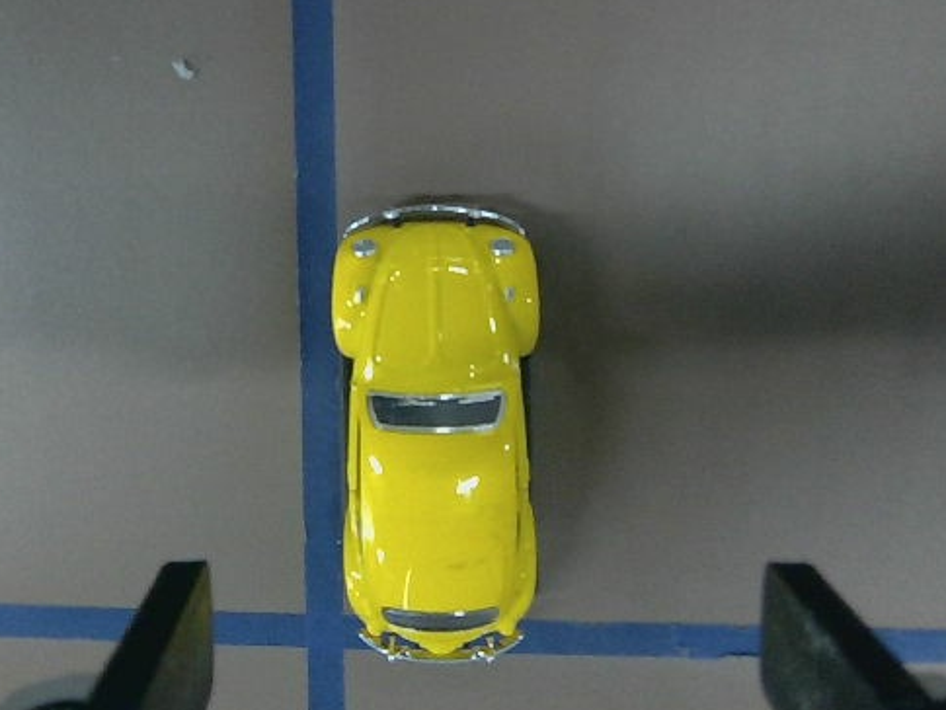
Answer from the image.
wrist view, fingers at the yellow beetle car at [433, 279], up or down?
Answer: up
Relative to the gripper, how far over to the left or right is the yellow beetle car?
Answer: 8 mm left
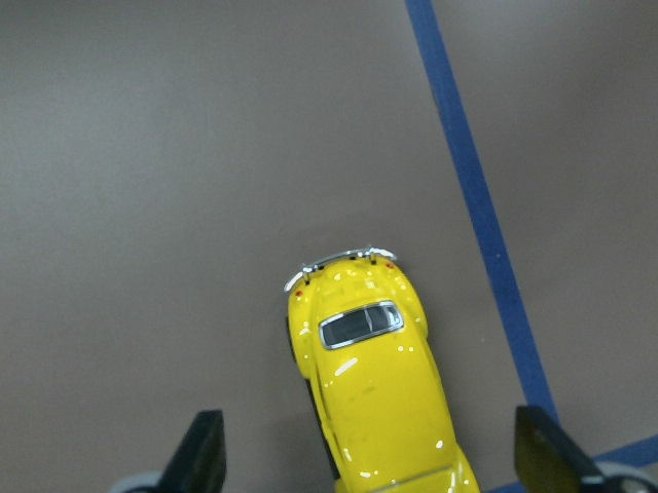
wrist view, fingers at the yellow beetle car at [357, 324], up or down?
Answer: up
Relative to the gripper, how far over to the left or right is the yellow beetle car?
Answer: 4 mm left
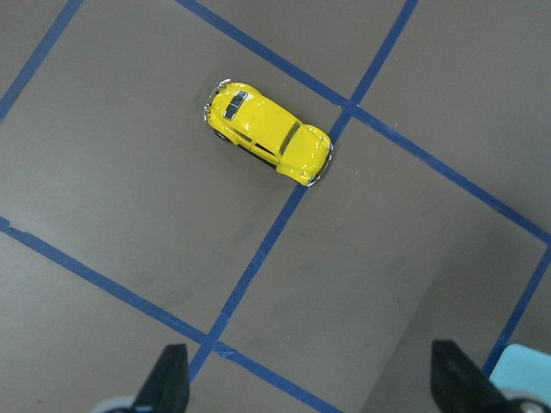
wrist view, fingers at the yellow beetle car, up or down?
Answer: up
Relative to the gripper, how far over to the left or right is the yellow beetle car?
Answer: 39 mm left
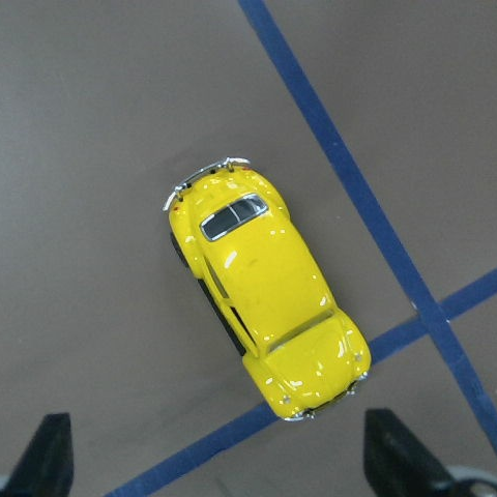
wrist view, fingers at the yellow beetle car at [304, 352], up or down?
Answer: up
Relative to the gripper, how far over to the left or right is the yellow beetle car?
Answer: 37 mm right
